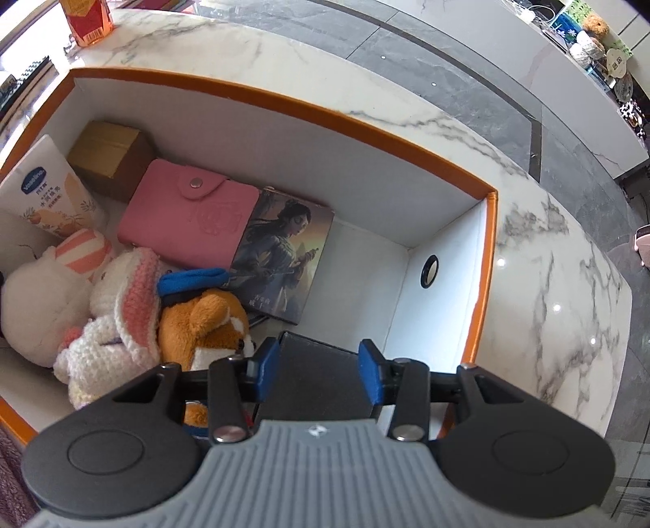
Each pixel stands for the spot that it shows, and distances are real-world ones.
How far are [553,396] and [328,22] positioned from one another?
1.29 m

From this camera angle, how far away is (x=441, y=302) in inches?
6.57

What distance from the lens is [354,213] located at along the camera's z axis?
0.727 ft

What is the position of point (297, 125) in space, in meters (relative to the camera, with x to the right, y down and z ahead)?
(-0.012, -0.078, 0.147)

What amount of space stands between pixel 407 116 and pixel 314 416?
29.7cm

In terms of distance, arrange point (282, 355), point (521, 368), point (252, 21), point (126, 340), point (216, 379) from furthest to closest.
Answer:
1. point (252, 21)
2. point (521, 368)
3. point (282, 355)
4. point (126, 340)
5. point (216, 379)

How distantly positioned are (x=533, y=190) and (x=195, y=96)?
0.37m

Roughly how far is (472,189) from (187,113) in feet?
0.57

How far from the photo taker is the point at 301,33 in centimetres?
83.6

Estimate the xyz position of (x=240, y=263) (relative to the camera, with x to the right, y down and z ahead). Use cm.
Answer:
(-5.4, -0.7, 20.1)

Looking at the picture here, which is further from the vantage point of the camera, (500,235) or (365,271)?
(500,235)

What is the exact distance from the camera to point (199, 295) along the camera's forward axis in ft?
0.53

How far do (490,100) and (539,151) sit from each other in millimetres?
277

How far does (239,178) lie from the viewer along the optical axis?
222mm

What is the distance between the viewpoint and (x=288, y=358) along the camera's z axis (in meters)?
0.18

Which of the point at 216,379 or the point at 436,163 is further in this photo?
the point at 436,163

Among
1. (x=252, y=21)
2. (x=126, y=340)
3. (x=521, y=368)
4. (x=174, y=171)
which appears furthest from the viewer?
(x=252, y=21)

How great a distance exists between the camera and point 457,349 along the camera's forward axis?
0.429 feet

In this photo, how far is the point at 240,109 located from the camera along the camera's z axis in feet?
0.48

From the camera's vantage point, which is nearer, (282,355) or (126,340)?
(126,340)

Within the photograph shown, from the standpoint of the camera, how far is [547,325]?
26.1 cm

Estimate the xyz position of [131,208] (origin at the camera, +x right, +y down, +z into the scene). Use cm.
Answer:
(-14.7, -5.1, 20.1)

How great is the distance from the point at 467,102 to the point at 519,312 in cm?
94.5
